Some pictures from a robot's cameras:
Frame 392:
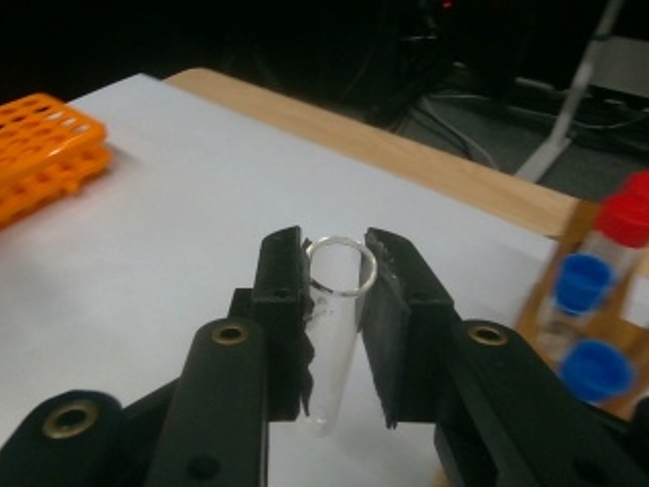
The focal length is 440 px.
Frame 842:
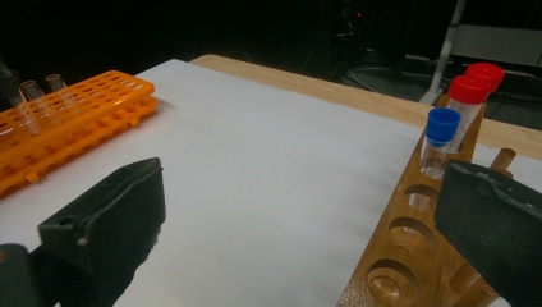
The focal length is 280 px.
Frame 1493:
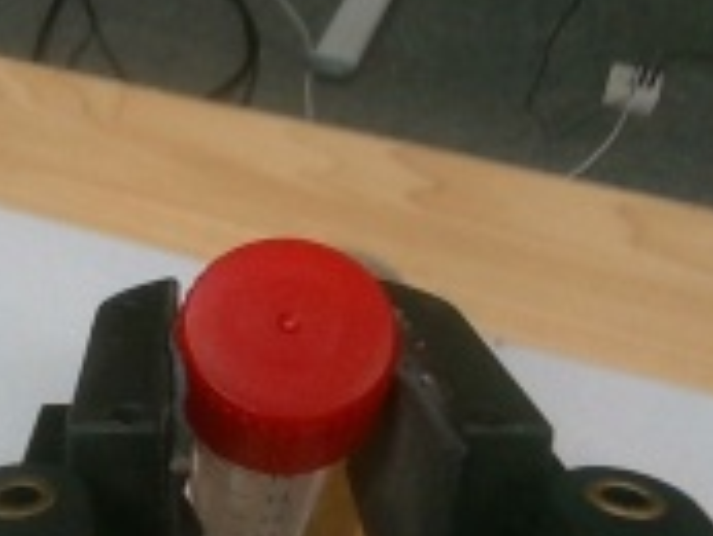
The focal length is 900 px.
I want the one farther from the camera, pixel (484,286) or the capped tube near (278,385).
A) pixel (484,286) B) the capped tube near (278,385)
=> A)
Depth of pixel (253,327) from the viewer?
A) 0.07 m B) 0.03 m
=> A)
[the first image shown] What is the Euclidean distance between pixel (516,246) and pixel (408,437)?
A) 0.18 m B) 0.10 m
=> A)
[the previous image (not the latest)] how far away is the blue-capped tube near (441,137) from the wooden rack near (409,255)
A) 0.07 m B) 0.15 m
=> A)
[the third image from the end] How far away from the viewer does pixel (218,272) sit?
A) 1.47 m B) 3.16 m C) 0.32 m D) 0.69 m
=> C)
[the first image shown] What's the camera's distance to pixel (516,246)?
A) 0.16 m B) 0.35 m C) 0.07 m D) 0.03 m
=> B)
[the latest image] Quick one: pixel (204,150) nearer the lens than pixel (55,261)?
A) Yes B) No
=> B)
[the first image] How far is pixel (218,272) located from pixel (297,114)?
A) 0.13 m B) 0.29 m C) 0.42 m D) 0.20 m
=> B)
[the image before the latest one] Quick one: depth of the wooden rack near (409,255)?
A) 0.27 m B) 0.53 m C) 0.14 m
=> C)
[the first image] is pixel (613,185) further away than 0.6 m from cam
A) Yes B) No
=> A)
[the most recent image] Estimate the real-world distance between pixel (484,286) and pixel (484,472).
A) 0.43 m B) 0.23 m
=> B)
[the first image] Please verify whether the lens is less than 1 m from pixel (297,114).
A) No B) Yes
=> B)
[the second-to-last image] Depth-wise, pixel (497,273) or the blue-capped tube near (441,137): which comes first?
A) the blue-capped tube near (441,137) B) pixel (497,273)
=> B)
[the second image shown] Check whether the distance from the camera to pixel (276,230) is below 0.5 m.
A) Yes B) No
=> A)
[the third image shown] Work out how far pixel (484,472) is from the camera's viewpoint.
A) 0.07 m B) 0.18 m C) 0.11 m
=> A)
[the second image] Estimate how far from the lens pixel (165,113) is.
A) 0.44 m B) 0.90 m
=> A)
